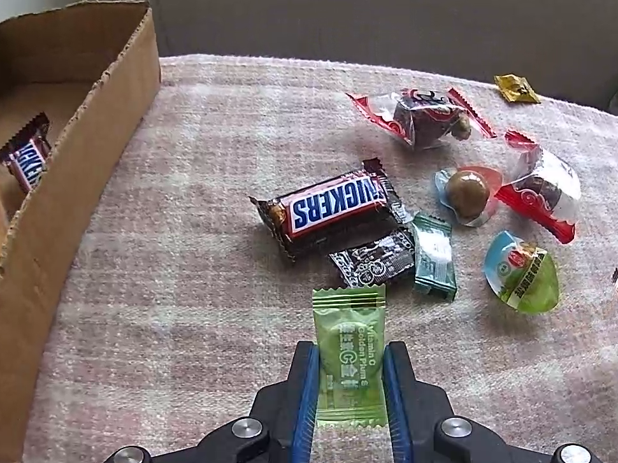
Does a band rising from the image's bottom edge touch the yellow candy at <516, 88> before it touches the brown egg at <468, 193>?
no
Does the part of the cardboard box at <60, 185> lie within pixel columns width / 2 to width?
no
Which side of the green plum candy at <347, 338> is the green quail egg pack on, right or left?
right
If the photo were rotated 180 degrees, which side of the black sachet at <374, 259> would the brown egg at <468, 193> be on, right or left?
left
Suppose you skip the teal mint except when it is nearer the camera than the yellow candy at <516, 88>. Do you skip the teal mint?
no
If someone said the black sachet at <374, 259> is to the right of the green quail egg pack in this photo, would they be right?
no
